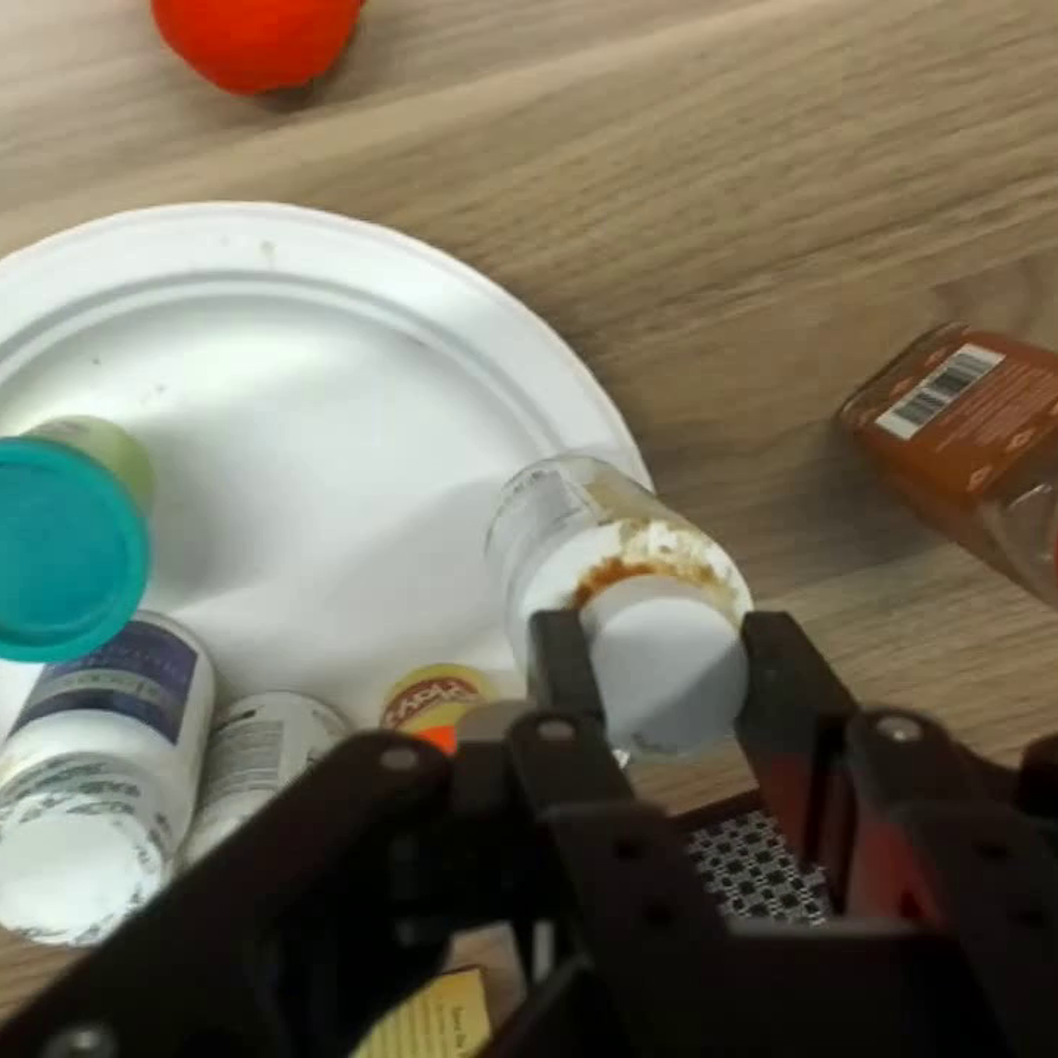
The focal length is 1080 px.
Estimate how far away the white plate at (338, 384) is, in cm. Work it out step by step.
True size ≈ 13.5 cm
Opposite edges: (111, 218), (272, 687)
Size in pixels = √((272 − 111)² + (687 − 218)²) = 496 px
Distance = focal length × true size ÷ size in pixels = 1080 × 13.5 ÷ 496 = 29.4 cm
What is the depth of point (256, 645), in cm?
30.6
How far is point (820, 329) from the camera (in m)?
0.292
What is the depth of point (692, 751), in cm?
16.9
